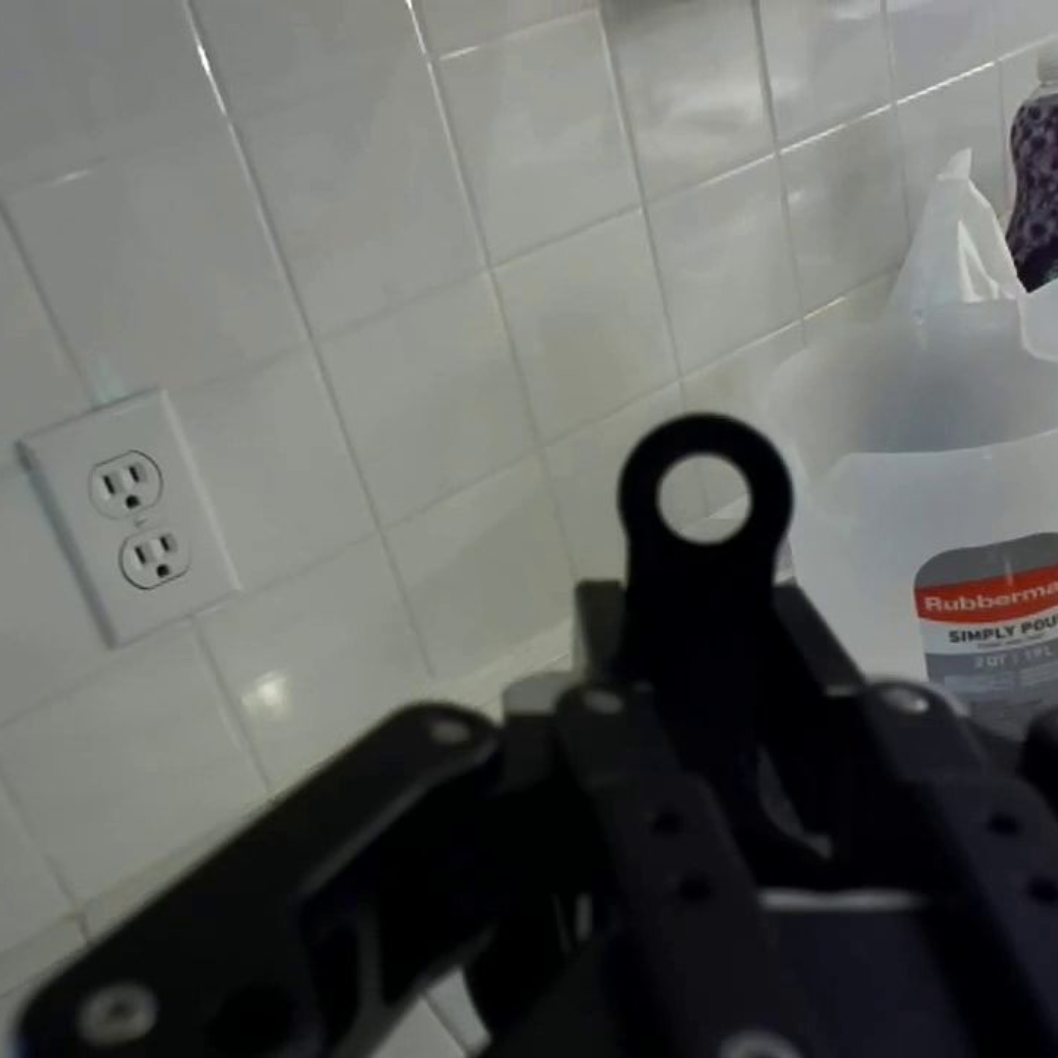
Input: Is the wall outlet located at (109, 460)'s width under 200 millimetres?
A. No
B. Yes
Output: B
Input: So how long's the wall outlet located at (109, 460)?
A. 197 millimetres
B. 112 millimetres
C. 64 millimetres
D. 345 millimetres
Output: B
